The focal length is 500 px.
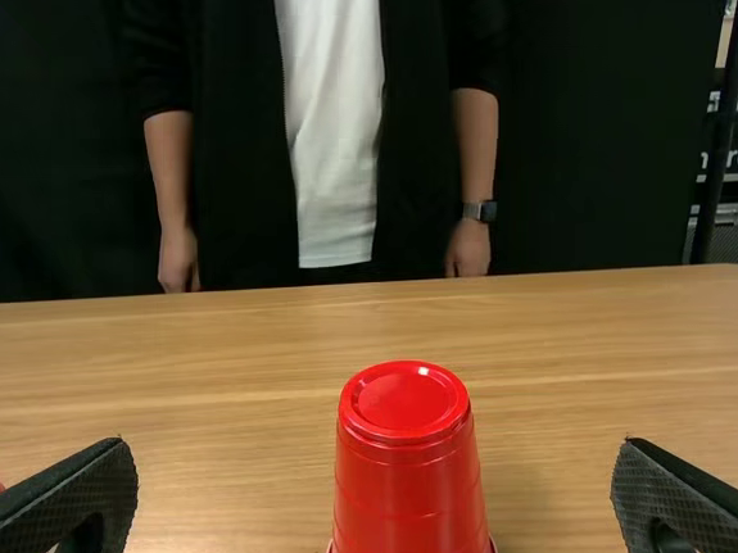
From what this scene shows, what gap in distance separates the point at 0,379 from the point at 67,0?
1.587 ft

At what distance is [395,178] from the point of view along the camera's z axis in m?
0.66

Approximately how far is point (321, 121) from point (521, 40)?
1.068 ft

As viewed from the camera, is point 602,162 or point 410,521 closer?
point 410,521

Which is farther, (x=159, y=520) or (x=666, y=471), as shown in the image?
(x=159, y=520)

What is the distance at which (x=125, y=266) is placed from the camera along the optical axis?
76.3cm

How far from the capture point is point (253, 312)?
0.59m

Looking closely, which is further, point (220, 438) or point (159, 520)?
point (220, 438)

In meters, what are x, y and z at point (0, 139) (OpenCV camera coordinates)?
(-0.514, -0.192, 0.693)

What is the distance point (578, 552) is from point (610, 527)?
0.094 feet

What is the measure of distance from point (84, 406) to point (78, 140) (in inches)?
16.85

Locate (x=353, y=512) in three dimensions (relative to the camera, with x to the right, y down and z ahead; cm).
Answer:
(-0.7, 11.2, 23.4)

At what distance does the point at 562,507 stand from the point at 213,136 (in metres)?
0.56

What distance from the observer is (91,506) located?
0.266 ft

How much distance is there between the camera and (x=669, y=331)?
1.608 feet

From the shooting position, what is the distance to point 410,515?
0.731ft

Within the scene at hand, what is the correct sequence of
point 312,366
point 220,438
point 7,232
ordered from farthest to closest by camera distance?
point 7,232 > point 312,366 > point 220,438

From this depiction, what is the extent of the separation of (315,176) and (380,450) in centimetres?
49.1

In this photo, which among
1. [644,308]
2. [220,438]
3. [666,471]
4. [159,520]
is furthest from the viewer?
[644,308]

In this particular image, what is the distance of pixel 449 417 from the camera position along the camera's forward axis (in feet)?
0.73

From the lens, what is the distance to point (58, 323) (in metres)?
0.60

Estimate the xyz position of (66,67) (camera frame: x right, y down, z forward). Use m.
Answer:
(-0.405, -0.280, 0.666)

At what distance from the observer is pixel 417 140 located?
0.65 metres
